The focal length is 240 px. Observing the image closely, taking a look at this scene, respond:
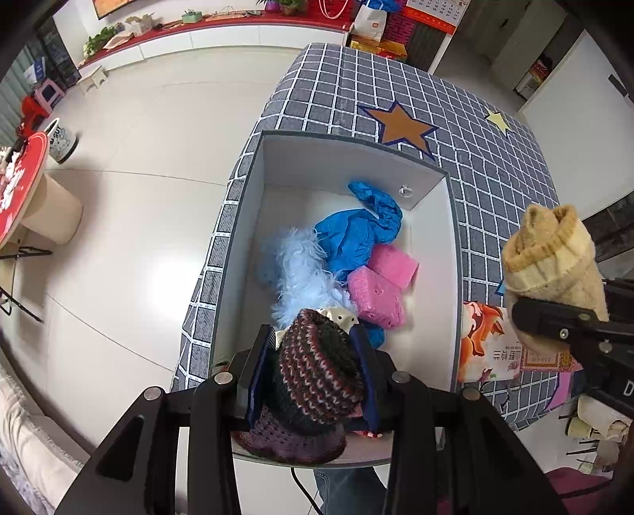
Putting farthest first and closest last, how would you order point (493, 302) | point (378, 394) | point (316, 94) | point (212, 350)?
point (316, 94) > point (493, 302) > point (212, 350) > point (378, 394)

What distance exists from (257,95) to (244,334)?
50.72 inches

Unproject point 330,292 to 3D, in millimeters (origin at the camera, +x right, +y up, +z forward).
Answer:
(16, -18, 195)

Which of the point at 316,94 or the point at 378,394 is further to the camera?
the point at 316,94

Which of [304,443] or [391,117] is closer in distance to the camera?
[304,443]

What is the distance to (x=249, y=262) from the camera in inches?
10.43

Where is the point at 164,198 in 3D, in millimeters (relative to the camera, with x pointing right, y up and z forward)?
(-610, 298, 852)

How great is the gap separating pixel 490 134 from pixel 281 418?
0.66m

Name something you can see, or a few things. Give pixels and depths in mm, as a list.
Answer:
- blue cloth [357, 234]: 249 mm
- dark striped knit hat [317, 376]: 74 mm
- white tiled floor [139, 178]: 863 mm
- open grey box [345, 159]: 235 mm

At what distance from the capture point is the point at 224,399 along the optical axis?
0.220ft

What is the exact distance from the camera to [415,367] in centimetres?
23.8

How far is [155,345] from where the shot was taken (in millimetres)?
723

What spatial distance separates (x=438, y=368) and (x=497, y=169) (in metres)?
0.43

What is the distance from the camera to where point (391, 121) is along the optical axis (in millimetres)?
349

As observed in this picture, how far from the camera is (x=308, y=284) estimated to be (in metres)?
0.20

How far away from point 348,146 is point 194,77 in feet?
5.27

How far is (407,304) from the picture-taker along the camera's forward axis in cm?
27.5

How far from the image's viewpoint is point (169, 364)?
2.347ft
